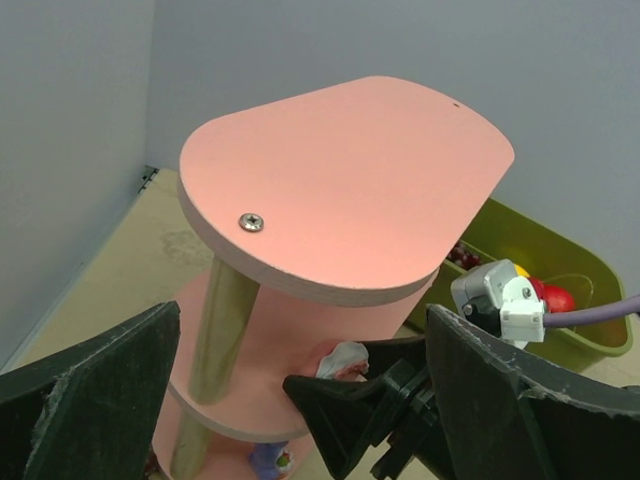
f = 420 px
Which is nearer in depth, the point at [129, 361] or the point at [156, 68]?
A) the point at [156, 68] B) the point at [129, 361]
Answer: B
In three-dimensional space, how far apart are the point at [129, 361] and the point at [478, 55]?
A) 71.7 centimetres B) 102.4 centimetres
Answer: A
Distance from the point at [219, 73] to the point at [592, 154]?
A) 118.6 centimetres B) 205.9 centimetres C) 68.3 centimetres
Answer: C
